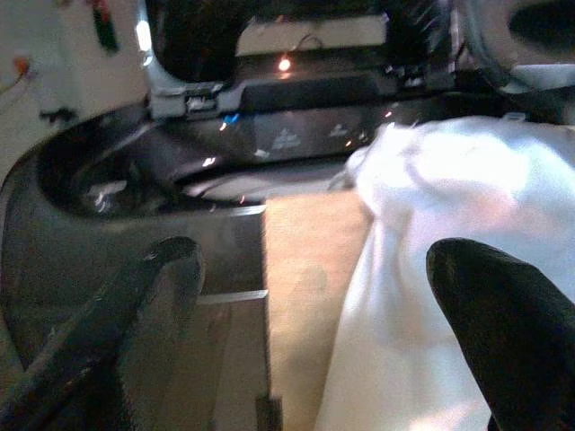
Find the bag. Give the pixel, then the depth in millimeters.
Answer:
(382,305), 194 millimeters

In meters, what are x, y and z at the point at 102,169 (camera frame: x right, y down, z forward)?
(-0.154, -0.039, 0.295)

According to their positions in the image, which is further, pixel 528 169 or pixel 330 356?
pixel 330 356

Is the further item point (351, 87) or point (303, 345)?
point (351, 87)

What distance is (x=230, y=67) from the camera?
1.707ft

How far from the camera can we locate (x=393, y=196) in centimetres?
19.2

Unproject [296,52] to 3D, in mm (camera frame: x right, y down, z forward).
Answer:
(8, -246, 539)

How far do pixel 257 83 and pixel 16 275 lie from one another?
42.5cm

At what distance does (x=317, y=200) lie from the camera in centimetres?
20.1

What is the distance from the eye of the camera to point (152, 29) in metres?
0.477

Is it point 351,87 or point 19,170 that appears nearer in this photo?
point 19,170

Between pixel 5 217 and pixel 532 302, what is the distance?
255 mm

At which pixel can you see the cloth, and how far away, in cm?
[422, 225], 18.1 cm

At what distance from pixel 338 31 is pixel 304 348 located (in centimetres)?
46.2

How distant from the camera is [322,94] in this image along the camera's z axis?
0.573 metres

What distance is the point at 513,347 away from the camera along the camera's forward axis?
0.067 m

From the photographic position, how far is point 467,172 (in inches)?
7.33

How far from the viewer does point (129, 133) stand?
1.358 feet
